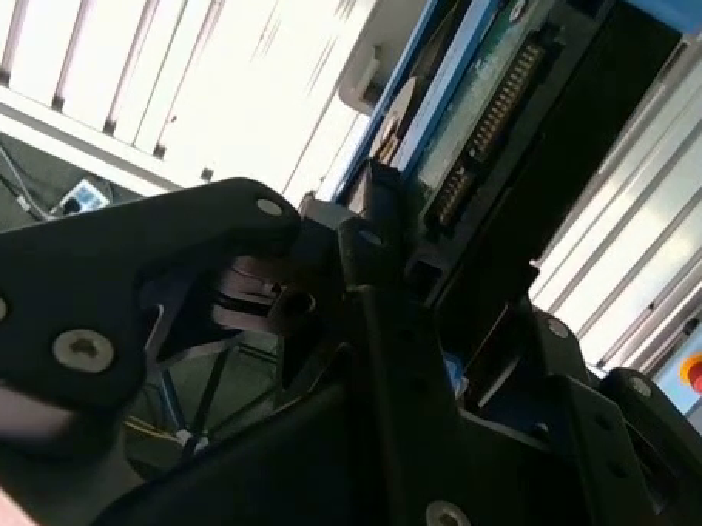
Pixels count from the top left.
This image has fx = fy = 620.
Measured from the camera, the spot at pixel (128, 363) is 2.8 in away.
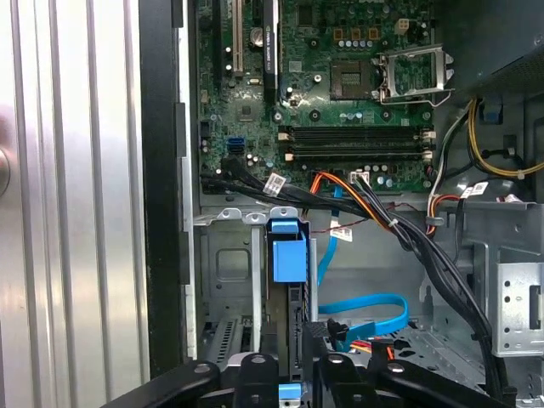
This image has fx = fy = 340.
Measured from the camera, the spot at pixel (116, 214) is 14.5 in away.
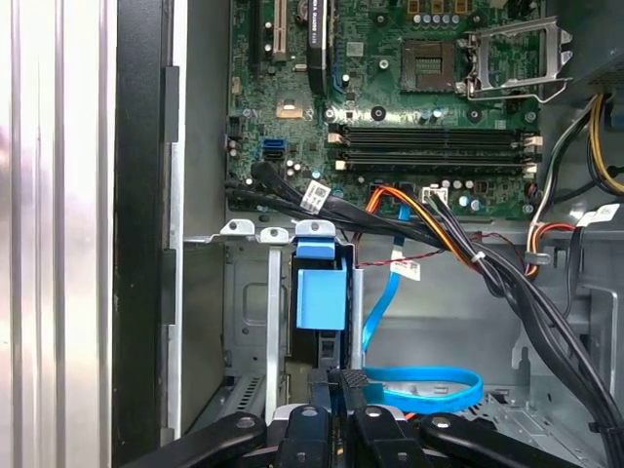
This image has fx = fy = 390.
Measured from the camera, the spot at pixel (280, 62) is 12.1 in away.
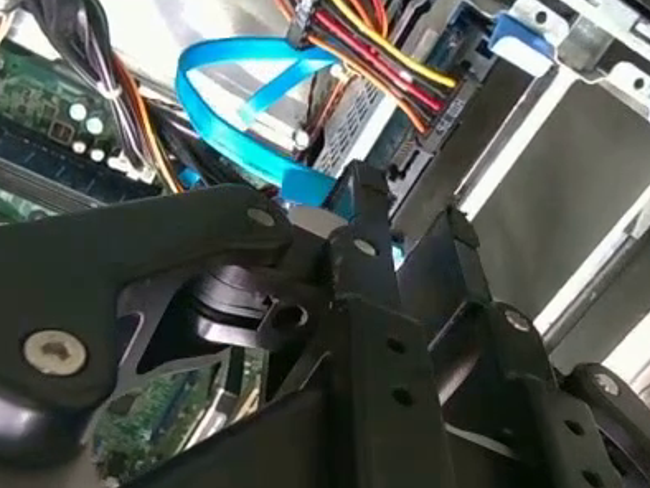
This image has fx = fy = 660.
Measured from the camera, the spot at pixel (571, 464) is 3.2 in away.
